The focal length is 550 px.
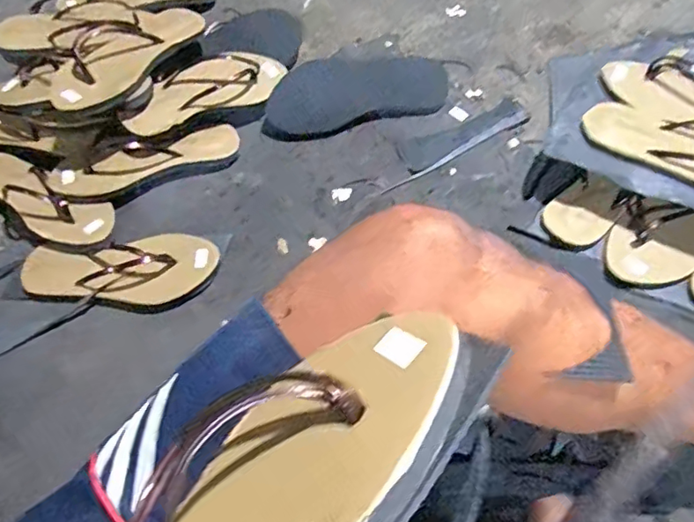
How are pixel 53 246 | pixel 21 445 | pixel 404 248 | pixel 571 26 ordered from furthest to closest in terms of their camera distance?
pixel 571 26 → pixel 53 246 → pixel 21 445 → pixel 404 248

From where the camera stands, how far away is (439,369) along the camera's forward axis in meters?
0.202

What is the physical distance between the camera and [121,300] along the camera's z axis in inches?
25.95

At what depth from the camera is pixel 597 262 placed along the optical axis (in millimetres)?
634

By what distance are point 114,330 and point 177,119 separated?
280 mm

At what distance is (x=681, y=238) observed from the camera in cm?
63.2

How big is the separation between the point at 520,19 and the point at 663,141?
1.132 ft

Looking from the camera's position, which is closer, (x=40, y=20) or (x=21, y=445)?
(x=21, y=445)

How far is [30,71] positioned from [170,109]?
21.2cm

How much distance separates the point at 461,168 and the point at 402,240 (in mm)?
441

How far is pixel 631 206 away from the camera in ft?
2.063

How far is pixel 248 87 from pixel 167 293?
1.002ft

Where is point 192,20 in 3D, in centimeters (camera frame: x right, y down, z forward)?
(-20.6, -32.0, 73.0)

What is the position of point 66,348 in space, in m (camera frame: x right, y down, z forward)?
(-0.330, 0.103, 0.644)

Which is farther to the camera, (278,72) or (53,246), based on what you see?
(278,72)

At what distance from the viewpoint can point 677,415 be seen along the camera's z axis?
41.6 centimetres

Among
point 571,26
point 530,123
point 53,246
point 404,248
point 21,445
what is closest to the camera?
point 404,248

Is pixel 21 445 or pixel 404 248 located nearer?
pixel 404 248

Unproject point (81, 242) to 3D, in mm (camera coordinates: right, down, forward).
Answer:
(-328, -22, 676)

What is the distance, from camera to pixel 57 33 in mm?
726

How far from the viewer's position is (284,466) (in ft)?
0.714

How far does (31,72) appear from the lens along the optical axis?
0.746 metres

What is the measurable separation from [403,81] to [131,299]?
47.5 centimetres
